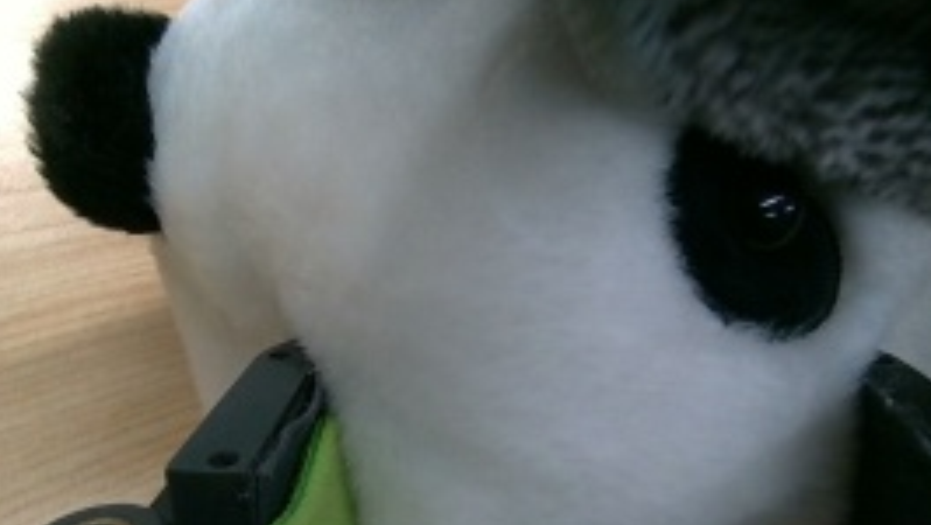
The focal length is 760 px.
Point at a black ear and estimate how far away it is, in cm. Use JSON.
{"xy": [92, 50], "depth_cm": 11.2}
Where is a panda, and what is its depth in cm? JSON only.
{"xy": [593, 302], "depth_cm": 8.7}
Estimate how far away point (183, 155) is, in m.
0.114
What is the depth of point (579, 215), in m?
0.085
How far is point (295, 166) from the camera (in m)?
0.098
